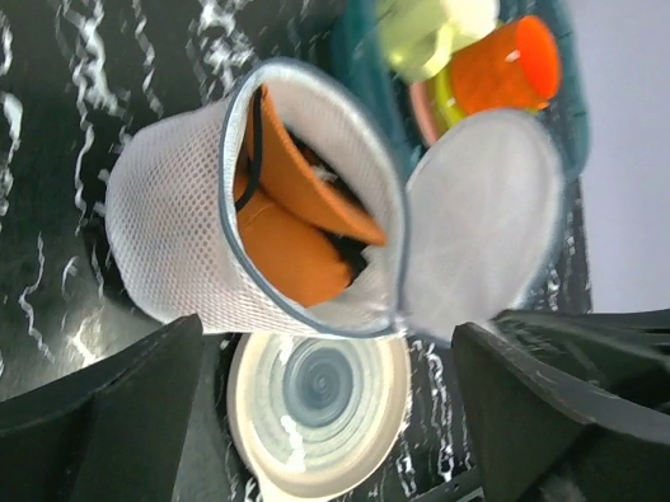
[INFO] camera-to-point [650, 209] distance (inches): 30
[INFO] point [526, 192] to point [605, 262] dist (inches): 25
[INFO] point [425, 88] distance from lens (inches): 21
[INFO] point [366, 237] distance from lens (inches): 13
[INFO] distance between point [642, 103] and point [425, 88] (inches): 17
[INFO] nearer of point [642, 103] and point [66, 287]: point [66, 287]
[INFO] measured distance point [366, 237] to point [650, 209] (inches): 25
